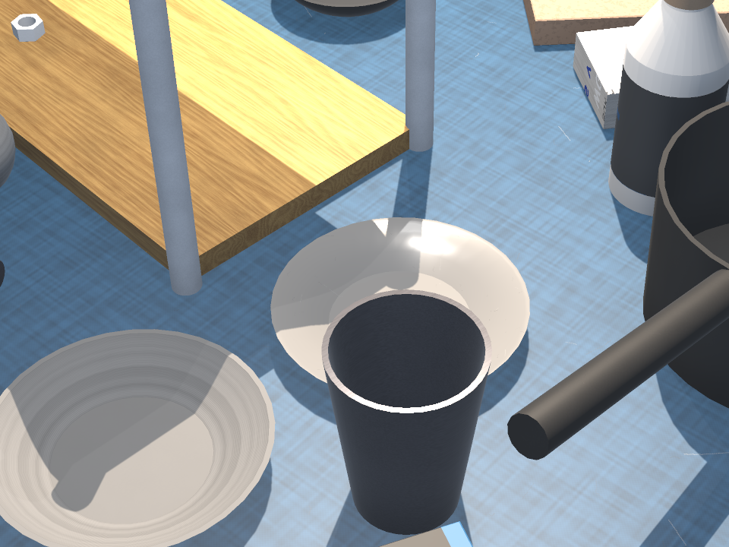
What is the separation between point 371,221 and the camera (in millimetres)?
867

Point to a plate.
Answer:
(131, 441)

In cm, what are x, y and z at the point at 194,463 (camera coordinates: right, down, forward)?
(-8.8, 9.8, 75.3)

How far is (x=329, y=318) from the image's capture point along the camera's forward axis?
0.83 meters

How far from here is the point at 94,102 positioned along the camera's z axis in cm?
96.1

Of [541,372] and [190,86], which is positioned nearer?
[541,372]

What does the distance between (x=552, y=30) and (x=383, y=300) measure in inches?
15.29

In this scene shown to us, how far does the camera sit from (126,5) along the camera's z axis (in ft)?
3.43

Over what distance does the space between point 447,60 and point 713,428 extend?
0.36 meters

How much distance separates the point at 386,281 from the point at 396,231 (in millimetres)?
34

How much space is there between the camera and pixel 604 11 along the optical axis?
101.8 cm

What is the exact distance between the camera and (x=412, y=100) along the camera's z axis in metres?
0.92

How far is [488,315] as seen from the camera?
0.82 metres

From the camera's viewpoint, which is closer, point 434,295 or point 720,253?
point 434,295

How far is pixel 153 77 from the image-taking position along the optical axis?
743mm

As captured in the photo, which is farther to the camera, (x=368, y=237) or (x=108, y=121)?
(x=108, y=121)

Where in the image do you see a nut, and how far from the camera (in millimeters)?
[27, 27], 1008 millimeters

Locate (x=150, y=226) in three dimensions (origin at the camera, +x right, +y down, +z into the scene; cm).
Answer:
(-12.7, -2.8, 87.0)

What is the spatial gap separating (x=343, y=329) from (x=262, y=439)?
0.291ft
